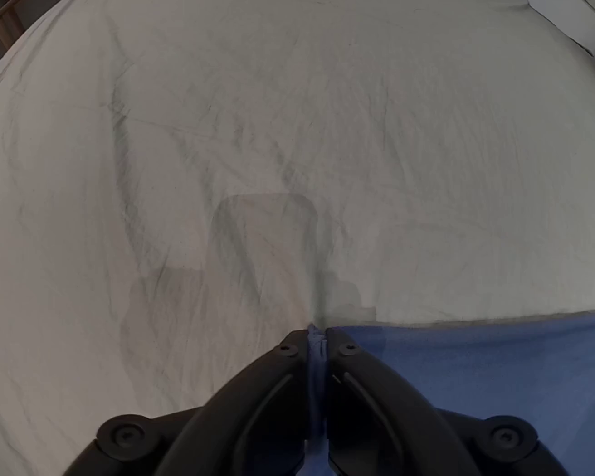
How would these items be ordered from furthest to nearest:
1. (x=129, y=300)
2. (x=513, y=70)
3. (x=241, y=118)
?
1. (x=513, y=70)
2. (x=241, y=118)
3. (x=129, y=300)

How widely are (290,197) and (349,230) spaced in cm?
3.6

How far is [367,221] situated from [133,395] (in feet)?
0.53

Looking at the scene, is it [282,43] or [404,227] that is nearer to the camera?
[404,227]

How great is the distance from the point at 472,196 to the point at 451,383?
0.12 metres

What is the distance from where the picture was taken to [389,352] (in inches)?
4.85

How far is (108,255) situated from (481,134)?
0.28 meters

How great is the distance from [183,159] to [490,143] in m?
0.23

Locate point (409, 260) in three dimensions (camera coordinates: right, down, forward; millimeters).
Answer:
(60, 13, 131)

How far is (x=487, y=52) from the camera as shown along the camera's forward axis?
20.8 centimetres

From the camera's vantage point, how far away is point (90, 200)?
13.1 cm

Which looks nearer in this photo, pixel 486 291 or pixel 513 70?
pixel 486 291

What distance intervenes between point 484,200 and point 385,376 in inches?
5.57

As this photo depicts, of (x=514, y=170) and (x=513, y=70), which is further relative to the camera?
(x=513, y=70)

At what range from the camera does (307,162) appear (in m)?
0.14

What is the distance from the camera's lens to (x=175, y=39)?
0.584 ft

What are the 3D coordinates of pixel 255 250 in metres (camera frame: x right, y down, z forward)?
(-0.021, 0.006, 0.129)

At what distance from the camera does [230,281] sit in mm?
124

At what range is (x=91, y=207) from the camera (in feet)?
0.43

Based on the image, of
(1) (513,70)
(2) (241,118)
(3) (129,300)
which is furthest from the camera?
(1) (513,70)

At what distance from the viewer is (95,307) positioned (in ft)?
0.38

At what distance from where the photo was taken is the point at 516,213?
143 millimetres

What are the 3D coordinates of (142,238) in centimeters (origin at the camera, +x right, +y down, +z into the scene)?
(-8.6, 0.2, 12.7)
